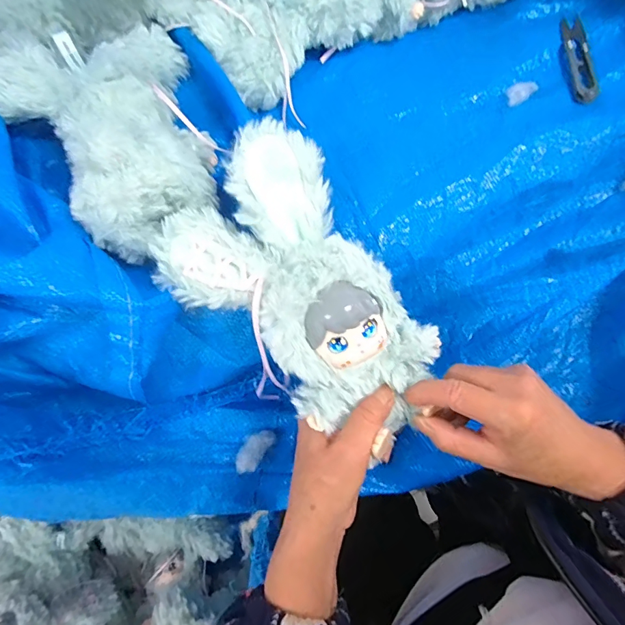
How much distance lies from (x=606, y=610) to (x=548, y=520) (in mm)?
77

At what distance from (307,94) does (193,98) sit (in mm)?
103

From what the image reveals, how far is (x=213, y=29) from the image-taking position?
1.182 ft

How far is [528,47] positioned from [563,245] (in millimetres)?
187

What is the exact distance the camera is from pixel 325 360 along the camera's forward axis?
26.9 cm

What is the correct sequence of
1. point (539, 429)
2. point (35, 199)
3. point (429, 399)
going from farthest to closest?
1. point (35, 199)
2. point (429, 399)
3. point (539, 429)

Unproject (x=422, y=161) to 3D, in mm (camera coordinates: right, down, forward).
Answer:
(92, -127, 344)

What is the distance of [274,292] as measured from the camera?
0.260m

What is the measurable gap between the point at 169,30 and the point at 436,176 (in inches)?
10.86

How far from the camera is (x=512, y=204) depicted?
358mm

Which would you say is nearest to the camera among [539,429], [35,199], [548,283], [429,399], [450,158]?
[539,429]

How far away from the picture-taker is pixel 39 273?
0.262m

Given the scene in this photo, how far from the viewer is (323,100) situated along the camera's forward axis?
14.44 inches

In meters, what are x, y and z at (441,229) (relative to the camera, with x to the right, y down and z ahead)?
(0.106, -0.068, 0.337)

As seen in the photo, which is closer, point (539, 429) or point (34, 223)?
point (539, 429)

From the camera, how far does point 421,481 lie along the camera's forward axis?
40.9 centimetres

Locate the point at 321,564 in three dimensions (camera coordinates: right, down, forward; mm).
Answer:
(6, 163, 266)

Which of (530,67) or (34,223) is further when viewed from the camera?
(530,67)

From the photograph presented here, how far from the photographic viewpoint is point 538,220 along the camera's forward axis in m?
0.390

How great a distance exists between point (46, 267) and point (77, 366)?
96 mm

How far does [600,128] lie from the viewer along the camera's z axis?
34.4 centimetres

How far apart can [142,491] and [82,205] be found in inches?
8.66

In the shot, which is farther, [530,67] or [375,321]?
[530,67]
